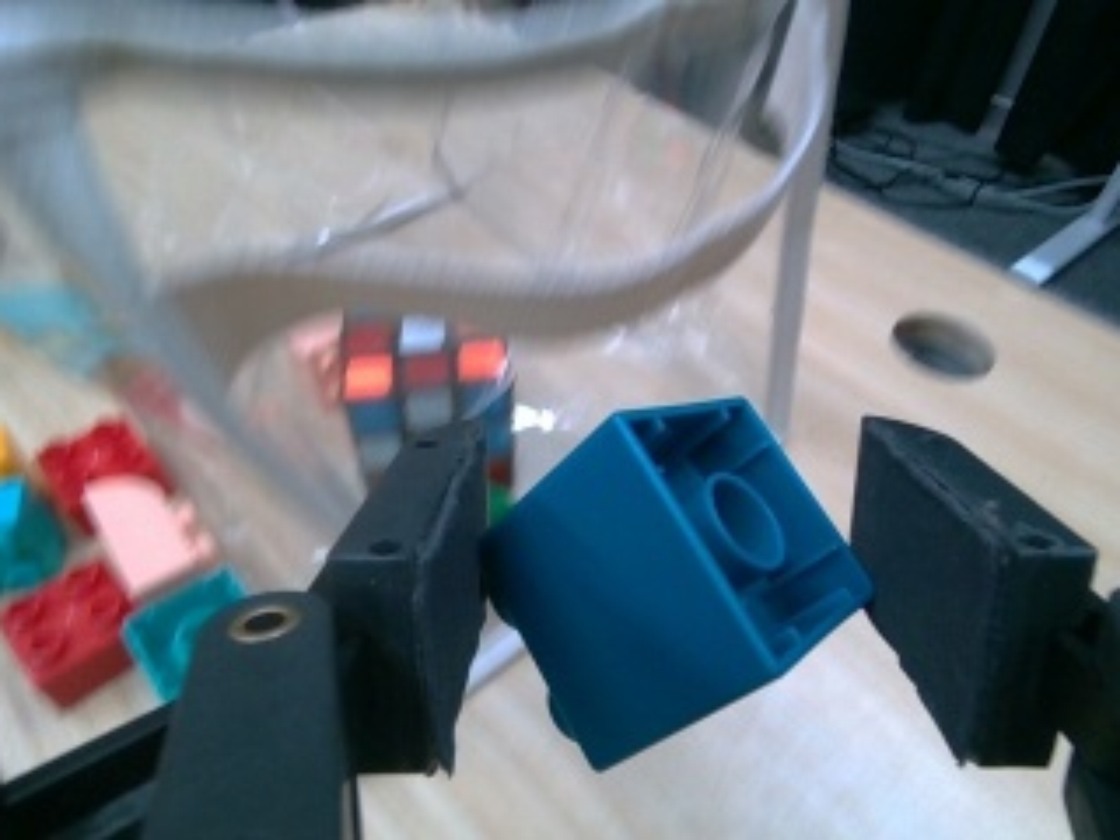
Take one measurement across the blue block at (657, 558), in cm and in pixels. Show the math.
Actual size: about 2.7 cm
Opposite edges: (588, 443), (740, 695)
Apparent size = sqrt((740 - 588)^2 + (695 - 443)^2) = 294 px
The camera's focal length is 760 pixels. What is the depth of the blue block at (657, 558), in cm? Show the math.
Distance = focal length * actual size / apparent size = 760 * 2.7 / 294 = 7.0 cm
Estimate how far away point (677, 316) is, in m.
0.37
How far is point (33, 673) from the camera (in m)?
0.21
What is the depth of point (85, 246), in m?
0.10
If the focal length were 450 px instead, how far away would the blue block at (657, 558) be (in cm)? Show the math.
Distance = focal length * actual size / apparent size = 450 * 2.7 / 294 = 4.1 cm
